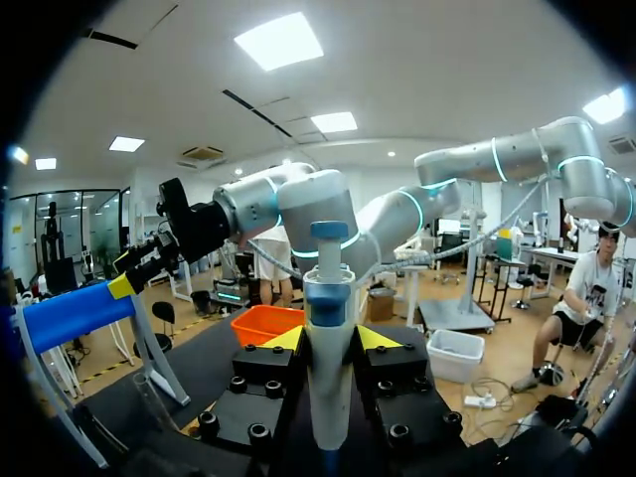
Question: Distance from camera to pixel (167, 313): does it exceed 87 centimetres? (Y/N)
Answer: Y

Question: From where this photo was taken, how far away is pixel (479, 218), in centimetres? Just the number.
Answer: 169.5

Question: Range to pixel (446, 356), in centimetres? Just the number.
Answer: 109.3

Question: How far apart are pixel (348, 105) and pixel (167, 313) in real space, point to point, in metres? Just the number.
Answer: 2.968

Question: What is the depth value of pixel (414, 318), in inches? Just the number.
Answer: 87.0

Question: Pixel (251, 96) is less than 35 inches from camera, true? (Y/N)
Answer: N

